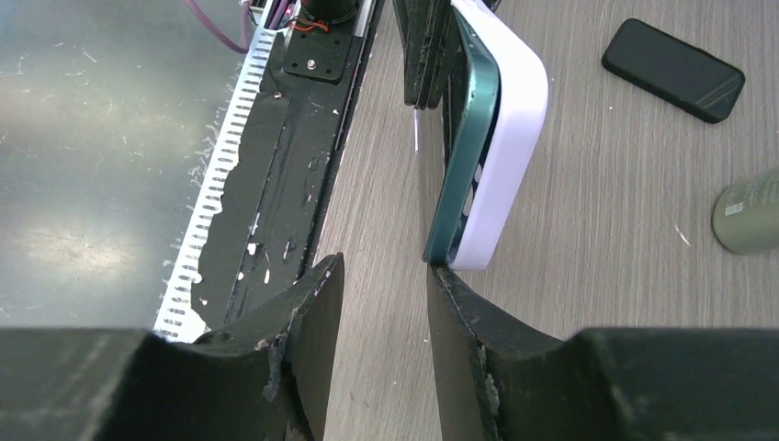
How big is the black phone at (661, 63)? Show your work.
Physical size ≈ 15.2 cm
Edge pixels: (613, 38), (735, 102)
Apparent size = √((735 − 613)² + (102 − 38)²) = 138 px
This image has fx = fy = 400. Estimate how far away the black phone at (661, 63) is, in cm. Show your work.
Depth = focal length × physical size / apparent size = 400 × 15.2 / 138 = 44.1 cm
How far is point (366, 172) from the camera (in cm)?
43.3
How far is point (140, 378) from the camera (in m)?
0.035
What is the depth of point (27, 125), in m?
0.442
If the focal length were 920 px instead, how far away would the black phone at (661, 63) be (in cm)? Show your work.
Depth = focal length × physical size / apparent size = 920 × 15.2 / 138 = 101.3 cm
